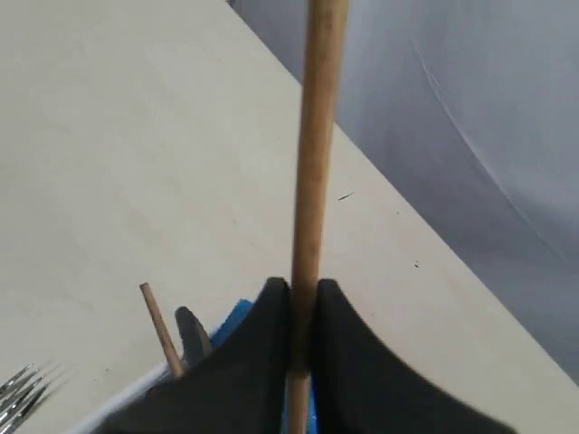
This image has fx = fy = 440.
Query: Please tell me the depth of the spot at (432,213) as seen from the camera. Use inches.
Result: 34.9in
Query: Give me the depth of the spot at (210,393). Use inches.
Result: 2.5in
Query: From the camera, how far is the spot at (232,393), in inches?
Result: 2.5in
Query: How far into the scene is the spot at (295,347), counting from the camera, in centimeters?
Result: 10.6cm
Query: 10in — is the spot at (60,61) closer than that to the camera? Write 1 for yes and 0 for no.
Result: 0
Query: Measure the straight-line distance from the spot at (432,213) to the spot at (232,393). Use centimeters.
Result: 87.4cm
